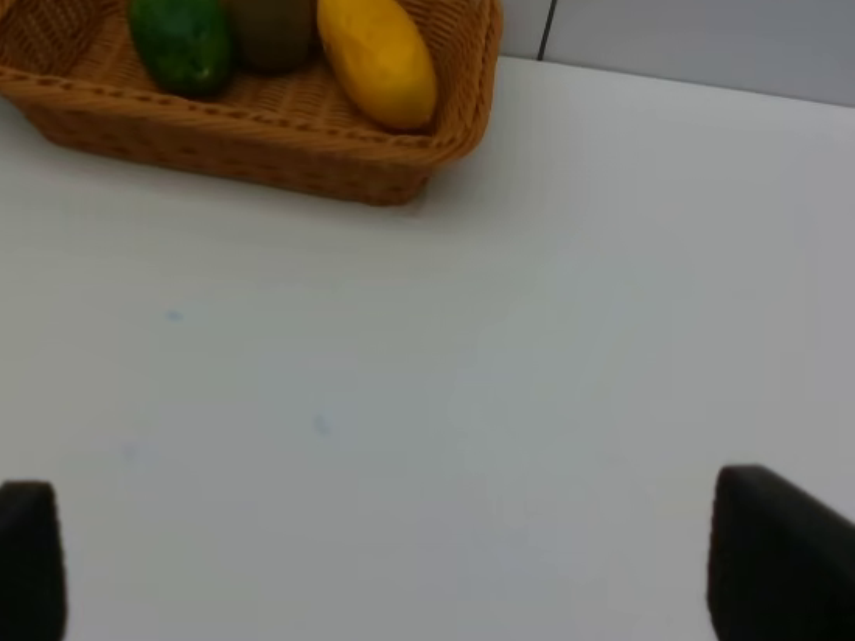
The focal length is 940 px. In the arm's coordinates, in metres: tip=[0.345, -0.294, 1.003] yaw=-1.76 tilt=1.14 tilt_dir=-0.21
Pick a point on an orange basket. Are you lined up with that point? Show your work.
Orange basket: at (249, 162)
Going straight down, the gripper lands: below the image
Offset right in the image: about -0.039 m
Offset up in the image: about 0.360 m
Image right, in the arm's axes = (cos(yaw), sin(yaw)) = (cos(-1.76), sin(-1.76)) = (-0.188, -0.982)
Image up, in the arm's axes = (-sin(yaw), cos(yaw)) = (0.982, -0.188)
Move = offset right * image right + offset up * image up = -0.039 * (-0.188, -0.982) + 0.360 * (0.982, -0.188) = (0.361, -0.029) m
Goal = tip + move = (0.345, -0.294) + (0.361, -0.029) = (0.706, -0.323) m
Distance to move = sqrt(0.361^2 + (-0.029)^2) = 0.362 m
Lined up (within 0.02 m)? 0.362 >= 0.02, so no
